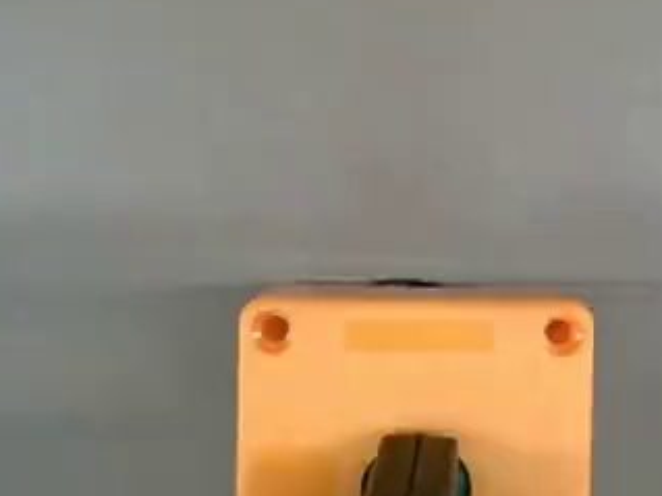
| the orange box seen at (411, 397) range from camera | 173 mm |
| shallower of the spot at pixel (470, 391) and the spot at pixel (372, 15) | The spot at pixel (470, 391) |
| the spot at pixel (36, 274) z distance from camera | 243 mm |
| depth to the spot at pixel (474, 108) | 227 mm |
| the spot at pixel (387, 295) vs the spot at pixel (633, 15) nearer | The spot at pixel (387, 295) |
